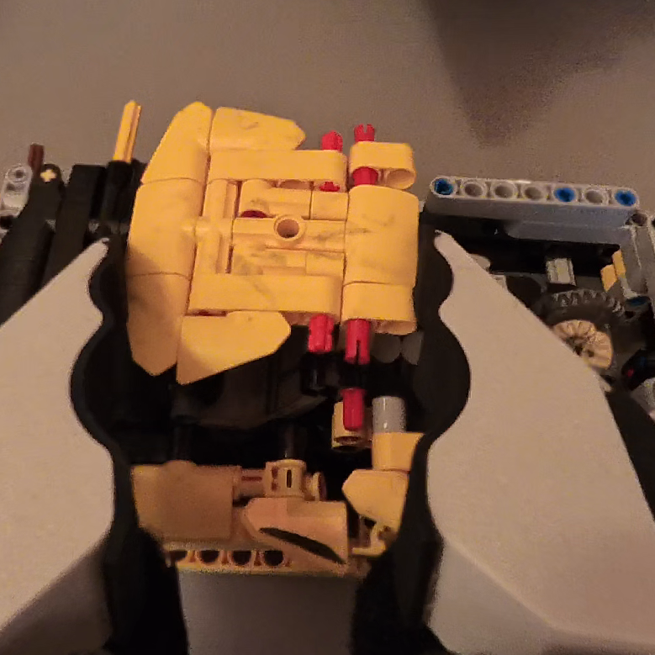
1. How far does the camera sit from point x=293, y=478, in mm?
The depth is 138mm.
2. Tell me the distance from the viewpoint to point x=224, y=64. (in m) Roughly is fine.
Around 0.25m.
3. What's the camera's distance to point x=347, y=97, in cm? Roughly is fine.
25cm, roughly.
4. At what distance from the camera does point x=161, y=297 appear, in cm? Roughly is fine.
It's 13cm away.
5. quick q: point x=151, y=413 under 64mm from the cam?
no
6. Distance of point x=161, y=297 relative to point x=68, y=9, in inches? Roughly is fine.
7in
